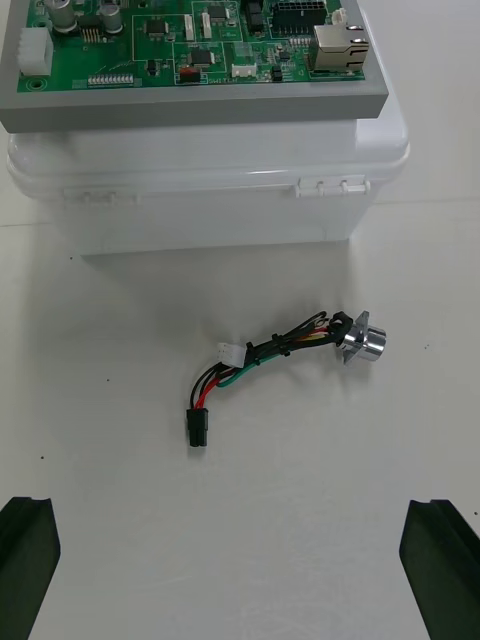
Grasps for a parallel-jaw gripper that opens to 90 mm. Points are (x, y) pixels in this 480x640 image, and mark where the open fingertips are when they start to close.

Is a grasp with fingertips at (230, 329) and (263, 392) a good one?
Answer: Yes

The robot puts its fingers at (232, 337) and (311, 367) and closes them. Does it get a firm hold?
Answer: No

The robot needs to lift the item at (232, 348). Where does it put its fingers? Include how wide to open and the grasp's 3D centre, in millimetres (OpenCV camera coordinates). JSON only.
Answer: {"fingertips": [[254, 327], [279, 375]], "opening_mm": 42, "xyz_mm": [25, 23, 302]}

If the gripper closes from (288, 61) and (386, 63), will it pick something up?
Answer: Yes

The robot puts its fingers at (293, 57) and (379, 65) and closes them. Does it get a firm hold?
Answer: Yes

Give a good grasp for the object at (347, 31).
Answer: [[276, 62], [392, 47]]

